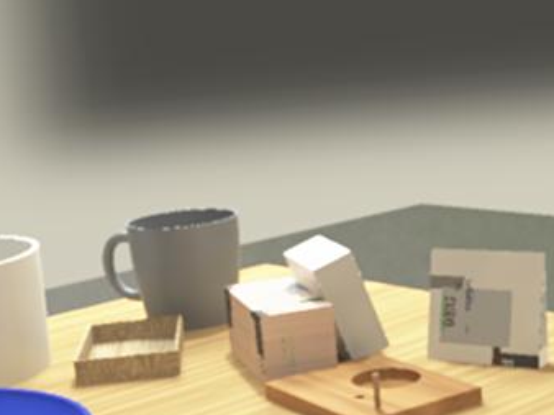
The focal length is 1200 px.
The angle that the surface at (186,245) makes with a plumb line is 2 degrees.
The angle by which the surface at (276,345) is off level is 90 degrees.
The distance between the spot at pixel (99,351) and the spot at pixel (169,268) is 3.7 inches.
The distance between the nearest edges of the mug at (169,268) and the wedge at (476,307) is 8.4 inches.
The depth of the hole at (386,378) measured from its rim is 0.3 inches.
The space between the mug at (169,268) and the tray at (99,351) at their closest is 0.6 inches.
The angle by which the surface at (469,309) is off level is 77 degrees.
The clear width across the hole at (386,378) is 1.9 inches.
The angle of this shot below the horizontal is 9 degrees.
